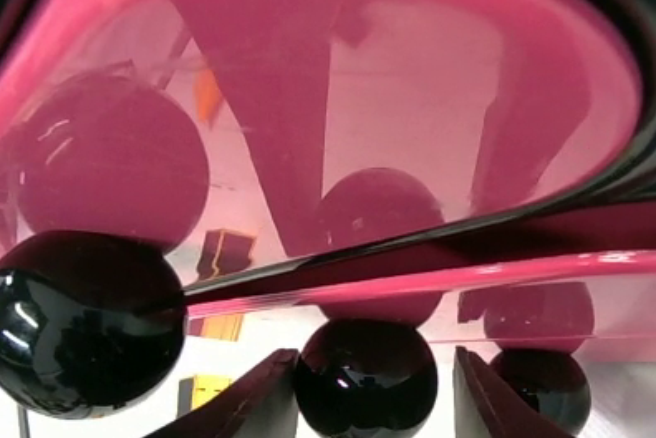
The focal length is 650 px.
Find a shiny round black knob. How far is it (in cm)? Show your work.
Location: (82, 314)
Endpoints: (80, 233), (80, 418)
Size in pixels = 418 - 233 = 185 px
Actual size ≈ 2.8 cm
Distance from the camera = focal length * actual size / size in pixels = 650 * 2.8 / 185 = 9.8 cm
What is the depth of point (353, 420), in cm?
12.8
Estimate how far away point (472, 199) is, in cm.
7.8
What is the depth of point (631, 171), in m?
0.070
